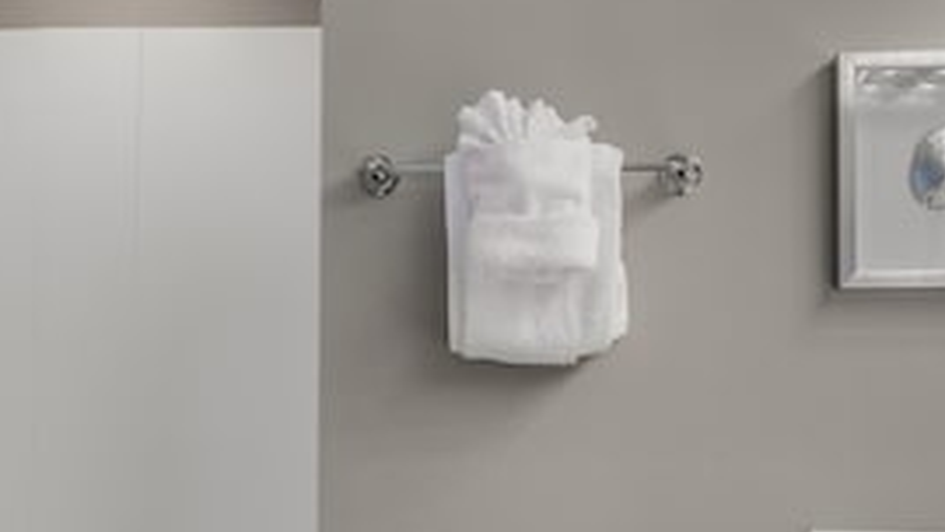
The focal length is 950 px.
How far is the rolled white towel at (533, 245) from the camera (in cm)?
135.7
